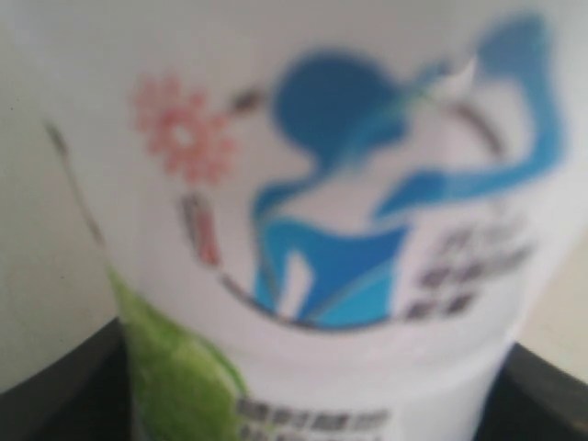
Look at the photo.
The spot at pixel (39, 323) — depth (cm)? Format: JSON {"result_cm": 14.2}
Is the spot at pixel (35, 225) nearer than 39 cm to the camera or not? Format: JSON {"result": true}
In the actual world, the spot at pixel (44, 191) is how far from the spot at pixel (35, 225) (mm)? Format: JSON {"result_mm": 17}
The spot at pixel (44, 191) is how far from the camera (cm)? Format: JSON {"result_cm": 17.9}
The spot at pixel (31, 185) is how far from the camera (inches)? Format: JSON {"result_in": 7.1}
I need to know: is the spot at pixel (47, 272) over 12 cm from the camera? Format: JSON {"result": true}
